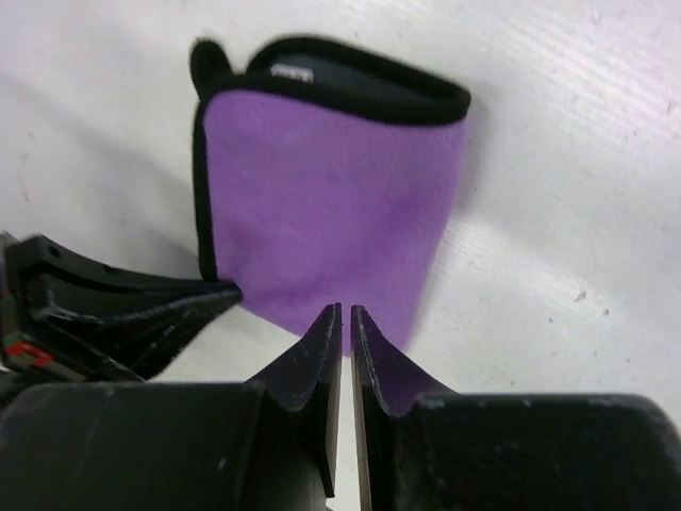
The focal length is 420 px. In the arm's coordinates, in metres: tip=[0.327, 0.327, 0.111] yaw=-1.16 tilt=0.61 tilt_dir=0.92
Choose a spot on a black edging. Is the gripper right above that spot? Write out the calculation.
Black edging: at (450, 109)
Where the gripper would land: (397, 244)
Offset right in the image ≈ 0.023 m
Offset up in the image ≈ 0.068 m
Image right, in the arm's axes = (cos(yaw), sin(yaw)) = (cos(-1.16), sin(-1.16)) = (0.399, -0.917)
Image up, in the arm's axes = (-sin(yaw), cos(yaw)) = (0.917, 0.399)
Move = offset right * image right + offset up * image up = 0.023 * (0.399, -0.917) + 0.068 * (0.917, 0.399) = (0.072, 0.006) m
Target = tip + move = (0.327, 0.327) + (0.072, 0.006) = (0.399, 0.333) m
Length of the move = sqrt(0.072^2 + 0.006^2) = 0.072 m
Lined up (within 0.02 m)? 0.072 >= 0.02, so no
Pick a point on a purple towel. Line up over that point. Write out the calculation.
Purple towel: at (330, 199)
Where the gripper would land: (397, 244)
Offset right in the image ≈ -0.036 m
Offset up in the image ≈ 0.022 m
Image right, in the arm's axes = (cos(yaw), sin(yaw)) = (cos(-1.16), sin(-1.16)) = (0.399, -0.917)
Image up, in the arm's axes = (-sin(yaw), cos(yaw)) = (0.917, 0.399)
Move = offset right * image right + offset up * image up = -0.036 * (0.399, -0.917) + 0.022 * (0.917, 0.399) = (0.006, 0.042) m
Target = tip + move = (0.327, 0.327) + (0.006, 0.042) = (0.333, 0.369) m
Length of the move = sqrt(0.006^2 + 0.042^2) = 0.042 m
Lined up already (within 0.02 m)? 0.042 >= 0.02, so no
